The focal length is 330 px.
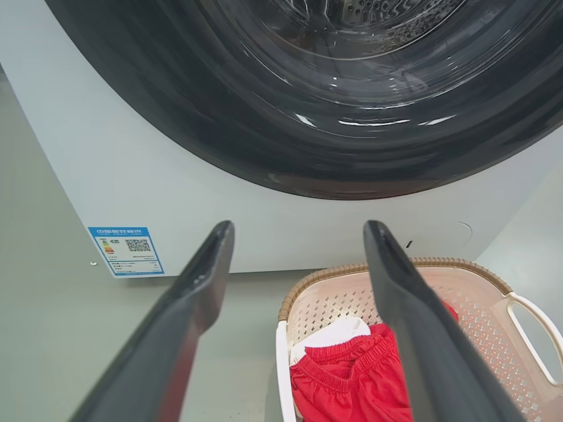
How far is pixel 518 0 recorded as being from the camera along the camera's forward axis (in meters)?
0.291

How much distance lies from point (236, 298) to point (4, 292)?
35.2cm

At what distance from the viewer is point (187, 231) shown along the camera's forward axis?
44.2 centimetres

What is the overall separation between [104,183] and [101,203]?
0.117 ft

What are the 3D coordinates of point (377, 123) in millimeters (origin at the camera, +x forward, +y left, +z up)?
(320, -96, 87)

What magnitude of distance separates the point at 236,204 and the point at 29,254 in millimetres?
395

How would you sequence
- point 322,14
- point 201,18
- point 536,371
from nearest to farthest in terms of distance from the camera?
point 201,18
point 322,14
point 536,371

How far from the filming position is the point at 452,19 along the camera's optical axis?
0.307 metres

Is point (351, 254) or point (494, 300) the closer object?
point (494, 300)

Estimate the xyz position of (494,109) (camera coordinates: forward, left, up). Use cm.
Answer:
(31.8, -21.7, 10.4)

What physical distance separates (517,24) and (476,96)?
7.5 cm

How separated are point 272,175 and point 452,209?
27.9cm

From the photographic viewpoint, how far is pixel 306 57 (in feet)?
0.958

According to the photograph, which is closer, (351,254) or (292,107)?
(292,107)

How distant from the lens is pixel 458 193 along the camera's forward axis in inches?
16.85

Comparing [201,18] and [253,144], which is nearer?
[201,18]

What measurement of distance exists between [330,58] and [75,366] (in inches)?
19.27

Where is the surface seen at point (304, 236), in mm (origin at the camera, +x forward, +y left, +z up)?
(466, -34, -38)

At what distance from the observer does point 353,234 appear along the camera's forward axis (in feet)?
1.541

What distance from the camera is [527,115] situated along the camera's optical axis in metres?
0.318

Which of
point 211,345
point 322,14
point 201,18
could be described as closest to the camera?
point 201,18

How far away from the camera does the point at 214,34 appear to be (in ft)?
0.831

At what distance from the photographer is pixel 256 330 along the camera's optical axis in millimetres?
476
